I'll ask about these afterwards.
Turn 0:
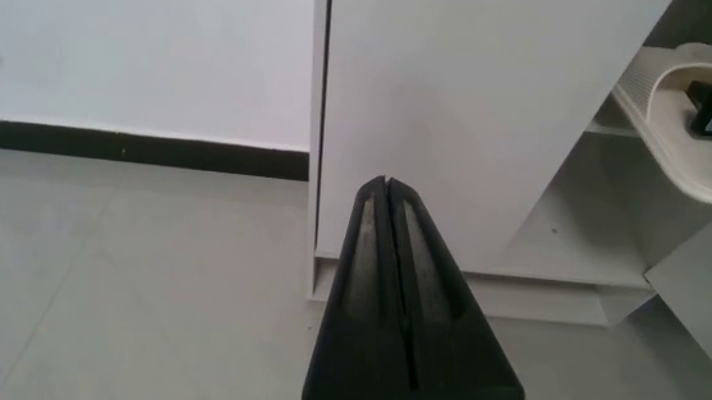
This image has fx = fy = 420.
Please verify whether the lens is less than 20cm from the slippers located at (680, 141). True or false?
False.
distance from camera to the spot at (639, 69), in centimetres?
It's roughly 44.4cm from the lens.
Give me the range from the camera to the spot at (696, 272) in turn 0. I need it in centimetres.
Roughly 56.7cm.
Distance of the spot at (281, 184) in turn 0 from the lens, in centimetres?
Close to 84.9cm.
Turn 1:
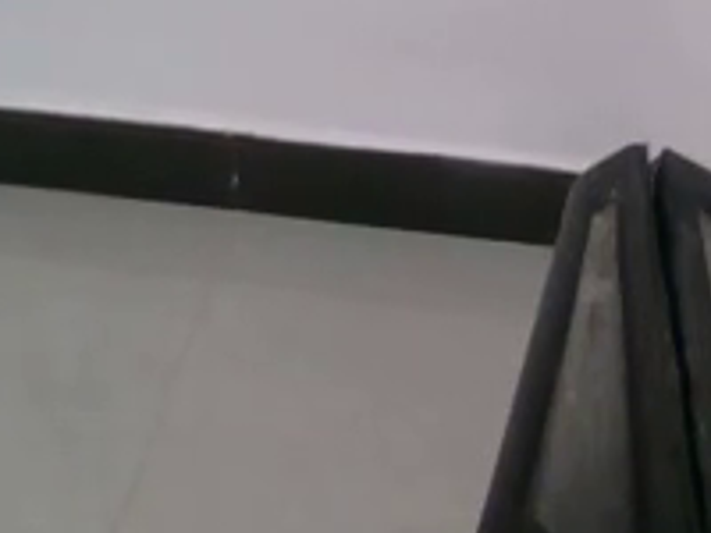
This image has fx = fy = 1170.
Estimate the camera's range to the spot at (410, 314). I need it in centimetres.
It's about 90.9cm away.
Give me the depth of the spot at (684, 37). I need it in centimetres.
It's 82.7cm away.
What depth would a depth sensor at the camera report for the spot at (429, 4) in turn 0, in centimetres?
Close to 33.7cm.
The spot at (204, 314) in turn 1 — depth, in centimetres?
91.1cm, roughly.
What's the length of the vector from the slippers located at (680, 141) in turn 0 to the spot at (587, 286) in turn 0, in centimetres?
About 44.5cm apart.
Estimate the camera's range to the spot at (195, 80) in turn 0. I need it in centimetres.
I'd estimate 72.3cm.
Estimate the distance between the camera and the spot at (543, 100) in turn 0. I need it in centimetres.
The camera is 40.1cm from the spot at (543, 100) in turn 0.
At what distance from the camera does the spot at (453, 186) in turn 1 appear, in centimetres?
The spot at (453, 186) in turn 1 sits about 93.4cm away.
